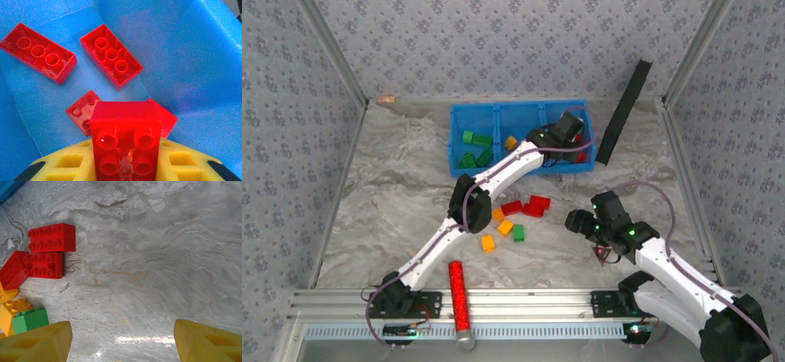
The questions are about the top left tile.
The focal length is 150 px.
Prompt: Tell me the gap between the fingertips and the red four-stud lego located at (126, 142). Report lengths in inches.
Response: 1.1

